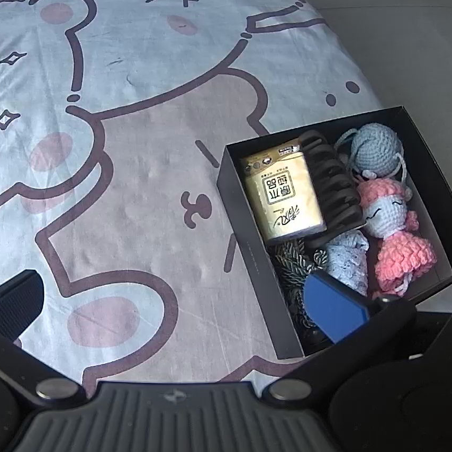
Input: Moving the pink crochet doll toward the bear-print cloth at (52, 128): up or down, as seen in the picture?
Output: up
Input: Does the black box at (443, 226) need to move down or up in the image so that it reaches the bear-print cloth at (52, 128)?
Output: up
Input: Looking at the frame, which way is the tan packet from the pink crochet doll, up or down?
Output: up
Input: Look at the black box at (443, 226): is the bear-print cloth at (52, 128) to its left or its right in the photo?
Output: left
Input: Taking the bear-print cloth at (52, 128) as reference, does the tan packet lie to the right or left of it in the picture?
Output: right
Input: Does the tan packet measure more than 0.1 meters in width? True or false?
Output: false
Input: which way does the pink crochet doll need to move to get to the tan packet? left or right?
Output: left
